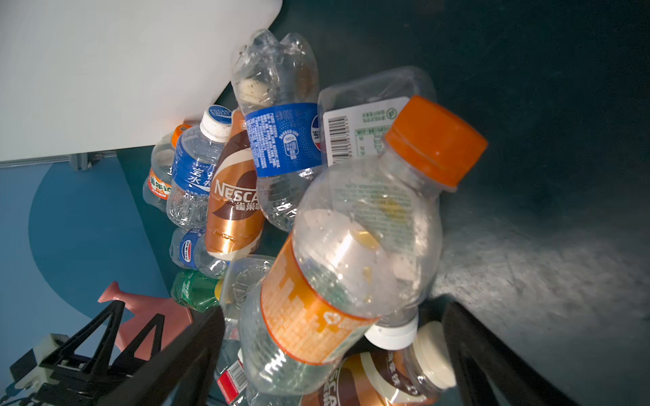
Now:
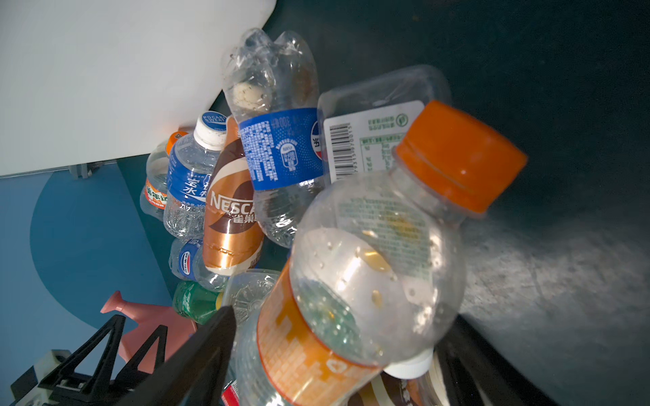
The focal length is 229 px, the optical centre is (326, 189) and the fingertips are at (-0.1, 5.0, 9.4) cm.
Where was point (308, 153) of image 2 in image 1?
[308, 144]
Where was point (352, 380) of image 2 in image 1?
[345, 332]
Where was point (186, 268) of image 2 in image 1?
[186, 256]
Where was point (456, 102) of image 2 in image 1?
[440, 100]
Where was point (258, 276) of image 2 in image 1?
[258, 262]
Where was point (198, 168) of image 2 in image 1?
[203, 159]
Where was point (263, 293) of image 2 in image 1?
[261, 277]
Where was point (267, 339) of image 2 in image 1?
[271, 302]
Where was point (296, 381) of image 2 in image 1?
[296, 335]
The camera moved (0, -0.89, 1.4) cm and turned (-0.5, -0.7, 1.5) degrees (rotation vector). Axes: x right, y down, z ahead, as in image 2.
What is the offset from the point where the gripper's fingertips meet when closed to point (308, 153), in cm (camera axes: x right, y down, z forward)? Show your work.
Match in image 1: (308, 144)
Lens distortion: small, but non-square pixels can throw off triangulation
Depth ≈ 13.7 cm
Right of the camera ≈ -1.1 cm
Down from the camera ≈ -2.0 cm
From the fingertips = (right, down, depth) − fingertips = (-1.1, -2.0, 13.7) − (-0.1, 5.0, 9.4) = (-1.0, -7.0, 4.3) cm
Between the fingers? no
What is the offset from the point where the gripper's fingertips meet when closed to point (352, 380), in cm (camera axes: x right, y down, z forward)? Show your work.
Match in image 1: (345, 332)
Lens distortion: small
Without the rotation = (345, 332) rotated by (0.5, 0.7, -1.5) degrees = (351, 329)
Shift in y = 329 − 380 = -51 px
Pixels from centre = 329 − 189 = 140 px
Depth = (focal length × move down − pixels from centre × move ahead) / shift = (229 × (-0.89) − 140 × 1.4) / (-51) = (-203.81 − 196) / (-51) = -399.81 / (-51) = 7.8 cm
Right of the camera ≈ 0.9 cm
Down from the camera ≈ 6.2 cm
From the fingertips = (right, down, depth) − fingertips = (0.9, 6.2, 7.8) − (-0.1, 5.0, 9.4) = (1.0, 1.2, -1.6) cm
Between the fingers? yes
